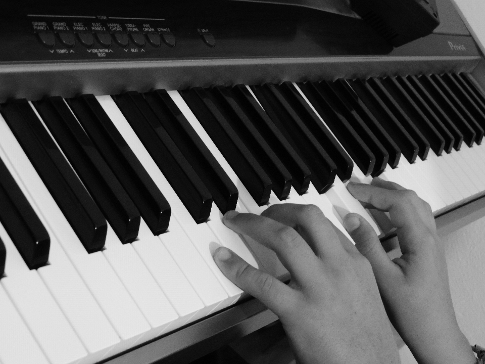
Input: The white key seen at (175, 229) — depth? Answer in m.
Output: 0.417 meters or so.
Input: Camera distance of the black key seen at (91, 168)? Answer in m.
Output: Depth: 0.408 meters.
Input: distance camera the point at (336, 261)
Answer in m.
Output: Around 0.425 meters.
Input: Looking at this photo, what's the depth of the point at (423, 239)? Answer in m.
Output: Maybe 0.498 meters.
Input: Based on this photo, what's the distance between the point at (423, 239) and the black key seen at (91, 168)? Answer in m.
Output: Looks like 0.225 meters.
Input: Tell me the distance between the camera and the point at (31, 290). Answer in m.
Output: The point at (31, 290) sits about 0.358 meters away.
Input: Measure the straight-line distance from the white key seen at (175, 229) to the point at (336, 261). Answer in m.
Output: It's about 0.092 meters.
Input: please estimate depth for the point at (122, 275)
Answer in m.
Output: Its depth is about 0.383 meters.
